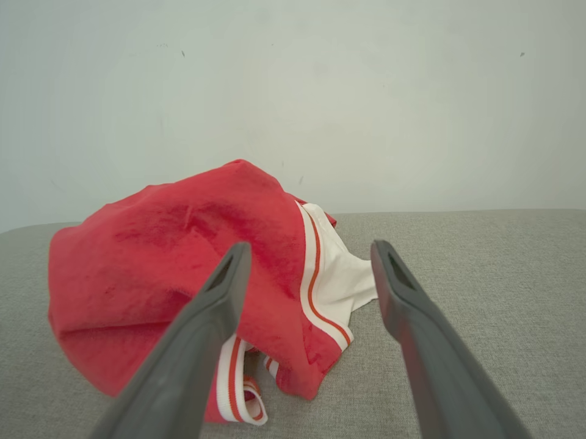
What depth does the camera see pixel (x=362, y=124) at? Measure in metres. 0.559m
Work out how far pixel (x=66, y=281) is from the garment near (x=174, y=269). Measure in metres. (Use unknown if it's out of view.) 0.059m
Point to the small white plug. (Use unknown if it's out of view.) unknown
